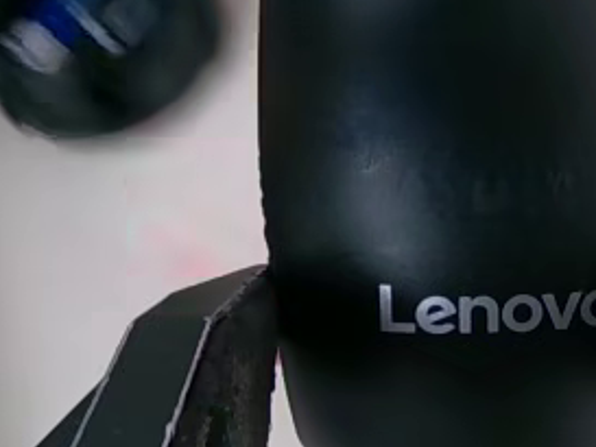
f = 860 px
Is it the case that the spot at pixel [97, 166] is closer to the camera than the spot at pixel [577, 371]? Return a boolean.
False
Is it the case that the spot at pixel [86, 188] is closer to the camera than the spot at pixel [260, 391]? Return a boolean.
False
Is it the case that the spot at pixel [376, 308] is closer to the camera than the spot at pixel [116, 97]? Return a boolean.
True
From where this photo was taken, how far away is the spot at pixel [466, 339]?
8.6cm
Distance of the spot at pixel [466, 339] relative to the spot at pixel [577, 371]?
1.2cm
